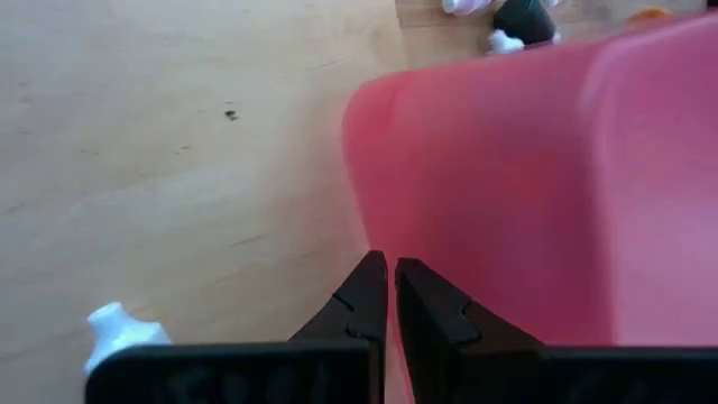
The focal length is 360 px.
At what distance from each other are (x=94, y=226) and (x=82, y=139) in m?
0.019

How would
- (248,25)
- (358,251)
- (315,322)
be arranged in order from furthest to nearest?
(358,251) → (248,25) → (315,322)

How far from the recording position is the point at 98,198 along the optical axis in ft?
0.258

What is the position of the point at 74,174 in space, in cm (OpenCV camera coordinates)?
(-6.1, -0.7, 7.6)

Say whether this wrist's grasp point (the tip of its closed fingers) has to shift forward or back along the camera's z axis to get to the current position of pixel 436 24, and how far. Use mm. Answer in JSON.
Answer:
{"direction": "forward", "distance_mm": 34}

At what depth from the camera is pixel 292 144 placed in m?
0.107

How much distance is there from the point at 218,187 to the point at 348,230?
43 mm

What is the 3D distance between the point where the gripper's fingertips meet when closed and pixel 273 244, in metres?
0.037

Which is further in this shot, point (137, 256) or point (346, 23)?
point (346, 23)

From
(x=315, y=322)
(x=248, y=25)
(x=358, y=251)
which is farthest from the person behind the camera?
(x=358, y=251)

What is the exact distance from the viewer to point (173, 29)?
0.087 metres

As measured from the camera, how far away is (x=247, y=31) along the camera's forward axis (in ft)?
0.322

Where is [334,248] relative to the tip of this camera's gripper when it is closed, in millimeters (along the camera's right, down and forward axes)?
(-19, -5, 6)

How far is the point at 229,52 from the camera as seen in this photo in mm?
95

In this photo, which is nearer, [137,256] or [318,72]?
[137,256]

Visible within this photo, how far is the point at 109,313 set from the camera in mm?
79

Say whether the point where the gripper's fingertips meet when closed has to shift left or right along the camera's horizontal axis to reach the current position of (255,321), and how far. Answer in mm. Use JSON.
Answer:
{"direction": "left", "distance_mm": 40}

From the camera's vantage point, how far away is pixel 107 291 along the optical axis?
3.14 inches

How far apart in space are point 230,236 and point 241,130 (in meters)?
0.028

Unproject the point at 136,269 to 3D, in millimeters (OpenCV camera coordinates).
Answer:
(-52, 15, 83)

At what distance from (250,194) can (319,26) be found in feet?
0.185

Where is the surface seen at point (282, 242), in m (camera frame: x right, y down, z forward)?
(-0.023, 0.011, 0.105)

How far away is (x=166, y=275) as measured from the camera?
8.7 cm

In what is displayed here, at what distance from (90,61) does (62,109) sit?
0.47 inches

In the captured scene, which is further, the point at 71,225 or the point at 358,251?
the point at 358,251

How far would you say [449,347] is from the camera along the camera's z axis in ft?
0.199

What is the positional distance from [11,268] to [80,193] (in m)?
0.018
